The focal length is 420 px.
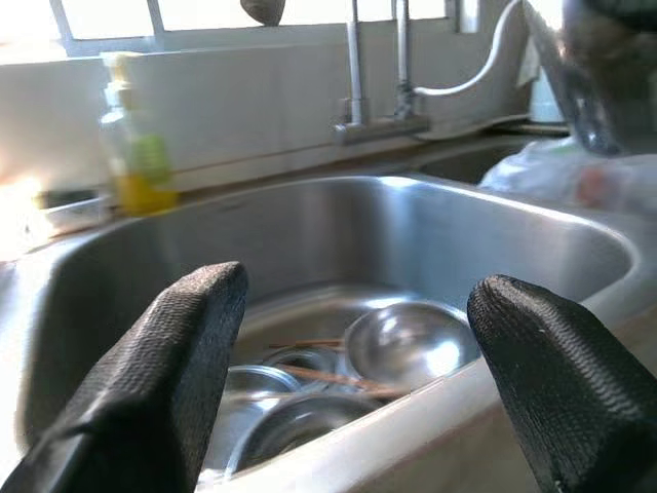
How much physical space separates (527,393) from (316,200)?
0.547 m

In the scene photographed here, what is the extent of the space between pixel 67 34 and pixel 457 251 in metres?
0.585

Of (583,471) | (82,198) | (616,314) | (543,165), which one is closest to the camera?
(583,471)

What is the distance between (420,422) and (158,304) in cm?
13.4

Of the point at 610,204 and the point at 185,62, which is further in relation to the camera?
the point at 185,62

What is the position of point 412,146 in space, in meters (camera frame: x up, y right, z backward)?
(0.179, 0.150, -0.764)

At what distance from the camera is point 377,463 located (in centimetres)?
15.4

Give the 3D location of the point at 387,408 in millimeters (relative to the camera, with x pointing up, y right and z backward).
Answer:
(-71, 25, -179)

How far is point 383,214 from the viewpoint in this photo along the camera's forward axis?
1.945 feet

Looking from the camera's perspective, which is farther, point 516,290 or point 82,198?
point 82,198

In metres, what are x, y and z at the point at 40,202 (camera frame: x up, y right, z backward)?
(0.051, -0.356, -0.512)

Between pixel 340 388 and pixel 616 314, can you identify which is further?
pixel 340 388

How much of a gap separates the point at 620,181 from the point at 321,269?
1.283 feet

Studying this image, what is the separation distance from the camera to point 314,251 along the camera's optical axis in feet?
2.065

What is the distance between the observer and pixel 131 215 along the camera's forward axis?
0.524 metres

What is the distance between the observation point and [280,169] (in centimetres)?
65.9

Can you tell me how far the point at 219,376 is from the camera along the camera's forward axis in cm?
8.1

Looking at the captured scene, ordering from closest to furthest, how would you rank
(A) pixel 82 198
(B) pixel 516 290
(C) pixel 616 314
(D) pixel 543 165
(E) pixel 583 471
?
1. (E) pixel 583 471
2. (B) pixel 516 290
3. (C) pixel 616 314
4. (D) pixel 543 165
5. (A) pixel 82 198

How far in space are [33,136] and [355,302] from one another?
466 millimetres

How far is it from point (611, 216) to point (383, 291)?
0.315 meters

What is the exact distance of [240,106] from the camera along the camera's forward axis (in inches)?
23.75

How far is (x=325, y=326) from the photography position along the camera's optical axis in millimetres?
599

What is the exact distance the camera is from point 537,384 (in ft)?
0.239
